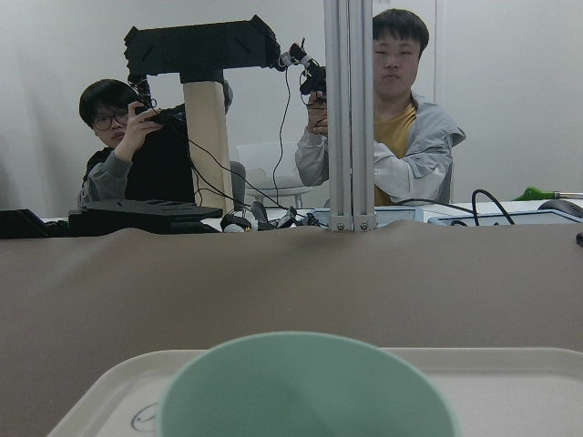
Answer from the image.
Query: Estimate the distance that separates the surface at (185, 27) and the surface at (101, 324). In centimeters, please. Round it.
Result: 106
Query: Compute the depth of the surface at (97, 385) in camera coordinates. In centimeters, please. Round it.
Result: 25
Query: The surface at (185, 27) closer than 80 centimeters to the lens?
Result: No.
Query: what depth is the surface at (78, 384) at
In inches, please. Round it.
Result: 11
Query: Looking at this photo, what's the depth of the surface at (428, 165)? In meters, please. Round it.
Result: 1.34
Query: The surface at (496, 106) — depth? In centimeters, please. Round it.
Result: 233
